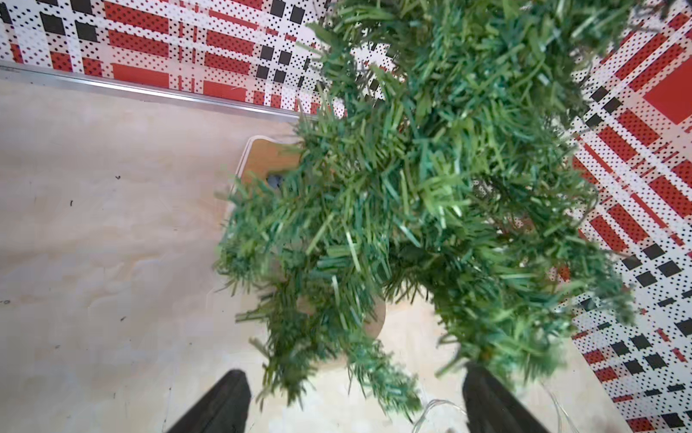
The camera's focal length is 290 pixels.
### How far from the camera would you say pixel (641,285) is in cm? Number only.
48.1

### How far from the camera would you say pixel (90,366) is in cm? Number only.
23.1

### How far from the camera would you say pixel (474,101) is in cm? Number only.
11.2

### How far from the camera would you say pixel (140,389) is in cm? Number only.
23.5

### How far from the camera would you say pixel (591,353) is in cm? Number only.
54.4

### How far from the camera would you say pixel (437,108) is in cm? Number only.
11.5

